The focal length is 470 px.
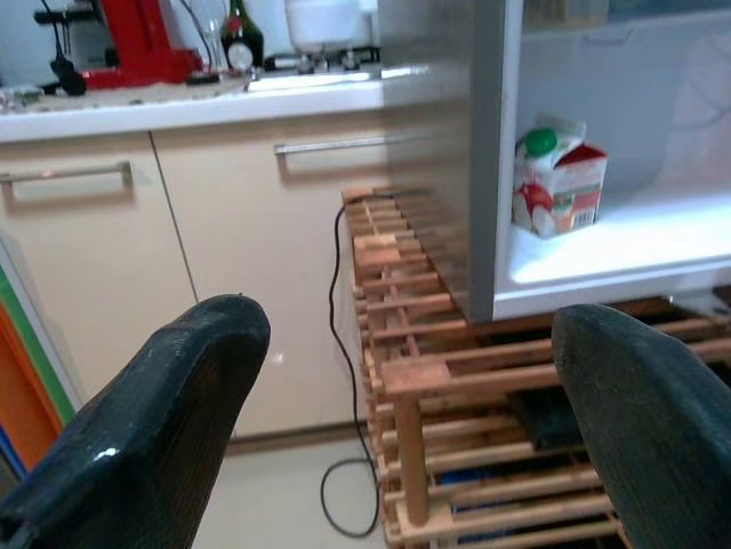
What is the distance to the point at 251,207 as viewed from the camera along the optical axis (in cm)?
79.6

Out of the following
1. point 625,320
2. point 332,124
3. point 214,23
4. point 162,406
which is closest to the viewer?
point 162,406

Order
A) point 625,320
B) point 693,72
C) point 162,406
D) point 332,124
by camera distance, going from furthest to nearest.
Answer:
point 332,124 → point 693,72 → point 625,320 → point 162,406

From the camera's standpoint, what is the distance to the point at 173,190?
0.77 m

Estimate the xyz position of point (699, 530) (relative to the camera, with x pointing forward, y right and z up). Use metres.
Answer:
(0.060, 0.043, -0.033)

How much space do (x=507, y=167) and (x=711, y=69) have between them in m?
0.36

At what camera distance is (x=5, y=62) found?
1.02 m

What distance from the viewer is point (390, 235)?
24.27 inches

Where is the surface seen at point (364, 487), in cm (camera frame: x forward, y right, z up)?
(100.1, -1.0, -46.3)

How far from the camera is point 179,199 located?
778 millimetres

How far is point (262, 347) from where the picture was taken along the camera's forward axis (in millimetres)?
98

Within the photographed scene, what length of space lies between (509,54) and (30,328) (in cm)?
92.8

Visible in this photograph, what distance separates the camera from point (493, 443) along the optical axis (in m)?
0.54

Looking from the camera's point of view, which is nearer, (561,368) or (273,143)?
(561,368)

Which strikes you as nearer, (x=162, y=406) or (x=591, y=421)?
(x=162, y=406)

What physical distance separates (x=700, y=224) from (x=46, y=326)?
3.363 ft

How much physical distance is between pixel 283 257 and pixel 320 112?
0.863 feet

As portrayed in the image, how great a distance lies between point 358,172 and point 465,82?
0.47 m

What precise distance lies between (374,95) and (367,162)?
10.9 cm

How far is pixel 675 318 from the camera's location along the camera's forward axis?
425mm

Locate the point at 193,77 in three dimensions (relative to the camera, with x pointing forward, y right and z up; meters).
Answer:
(0.928, -0.355, 0.396)

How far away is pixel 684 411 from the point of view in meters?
0.06

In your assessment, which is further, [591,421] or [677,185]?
[677,185]
